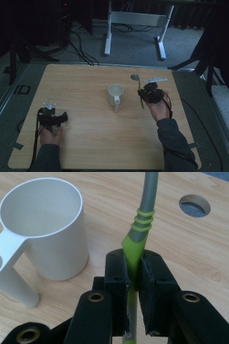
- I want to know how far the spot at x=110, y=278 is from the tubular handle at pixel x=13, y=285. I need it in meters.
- 0.13m
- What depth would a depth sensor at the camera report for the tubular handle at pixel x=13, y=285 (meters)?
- 0.17m
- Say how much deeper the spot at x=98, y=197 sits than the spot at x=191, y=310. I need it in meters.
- 0.26m
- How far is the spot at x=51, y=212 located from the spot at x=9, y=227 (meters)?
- 0.06m
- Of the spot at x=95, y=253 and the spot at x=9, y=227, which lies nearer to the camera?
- the spot at x=9, y=227
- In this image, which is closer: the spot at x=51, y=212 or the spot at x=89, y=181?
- the spot at x=51, y=212
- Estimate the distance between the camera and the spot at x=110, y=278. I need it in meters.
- 0.08m
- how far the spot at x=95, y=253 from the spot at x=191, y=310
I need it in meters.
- 0.21m
